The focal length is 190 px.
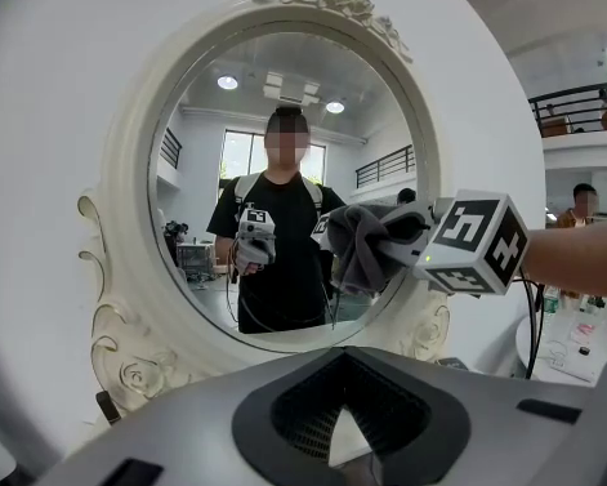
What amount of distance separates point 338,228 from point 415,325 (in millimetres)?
253

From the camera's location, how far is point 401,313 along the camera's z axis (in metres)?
0.311

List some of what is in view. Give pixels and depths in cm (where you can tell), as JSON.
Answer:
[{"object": "mirror", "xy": [255, 136]}, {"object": "cloth", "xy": [357, 249], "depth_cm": 25.1}]

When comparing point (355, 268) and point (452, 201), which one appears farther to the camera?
point (355, 268)

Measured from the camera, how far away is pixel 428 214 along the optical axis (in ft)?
0.689

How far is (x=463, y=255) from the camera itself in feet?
0.383

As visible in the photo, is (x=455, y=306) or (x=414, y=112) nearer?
(x=414, y=112)

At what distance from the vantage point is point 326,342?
30.9 cm

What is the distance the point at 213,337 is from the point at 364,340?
0.236 meters

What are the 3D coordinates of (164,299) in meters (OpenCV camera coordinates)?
(-0.166, 0.063, 0.209)

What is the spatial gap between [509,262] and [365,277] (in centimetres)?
18.5

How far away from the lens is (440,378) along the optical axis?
5.4cm

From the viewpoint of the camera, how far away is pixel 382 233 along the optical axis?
0.256m

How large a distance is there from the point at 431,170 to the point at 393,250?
0.221 meters

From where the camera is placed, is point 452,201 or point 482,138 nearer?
point 452,201

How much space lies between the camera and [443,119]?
298mm

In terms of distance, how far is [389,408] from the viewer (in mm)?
59

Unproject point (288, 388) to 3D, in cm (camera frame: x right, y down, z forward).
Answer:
(-0.8, 5.4, 6.3)
